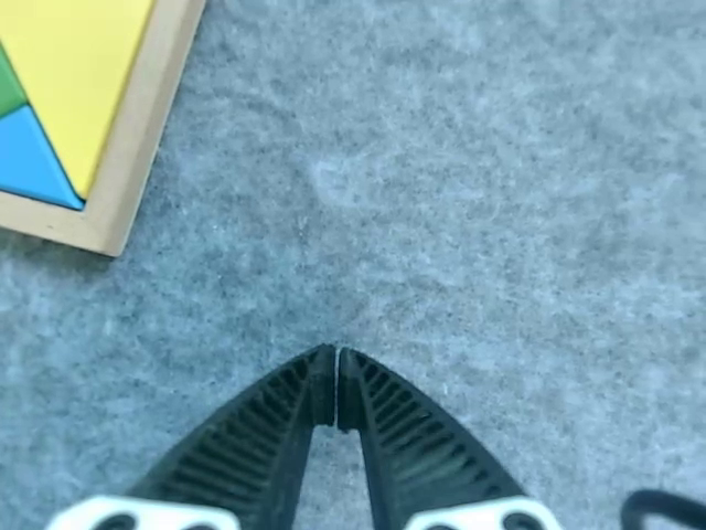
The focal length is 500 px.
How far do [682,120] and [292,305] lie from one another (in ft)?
0.405

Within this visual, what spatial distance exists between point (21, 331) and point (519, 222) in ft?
0.463

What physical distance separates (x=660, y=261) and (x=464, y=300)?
0.055m

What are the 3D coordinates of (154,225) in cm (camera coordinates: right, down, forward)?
(-6.0, -1.1, 14.1)

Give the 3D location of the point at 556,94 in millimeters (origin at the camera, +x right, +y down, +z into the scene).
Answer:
(55, -50, 145)

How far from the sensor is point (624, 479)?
13.0 cm

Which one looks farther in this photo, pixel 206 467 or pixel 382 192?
pixel 382 192

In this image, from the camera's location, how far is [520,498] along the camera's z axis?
7.9 centimetres

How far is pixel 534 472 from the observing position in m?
0.131

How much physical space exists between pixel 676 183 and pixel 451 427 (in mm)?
100

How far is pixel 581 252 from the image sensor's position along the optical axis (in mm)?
139

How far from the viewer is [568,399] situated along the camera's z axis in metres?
0.133

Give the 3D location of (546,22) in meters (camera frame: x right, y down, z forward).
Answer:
(0.053, -0.072, 0.148)

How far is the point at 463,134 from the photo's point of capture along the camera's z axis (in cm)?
14.3

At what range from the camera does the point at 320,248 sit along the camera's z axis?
0.139 m

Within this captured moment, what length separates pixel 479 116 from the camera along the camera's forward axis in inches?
5.67

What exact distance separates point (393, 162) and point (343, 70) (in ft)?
0.103

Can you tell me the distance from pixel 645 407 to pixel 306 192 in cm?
10.9

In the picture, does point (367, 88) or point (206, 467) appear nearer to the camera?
point (206, 467)

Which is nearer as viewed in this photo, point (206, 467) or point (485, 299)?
point (206, 467)

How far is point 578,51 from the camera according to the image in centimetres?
14.7
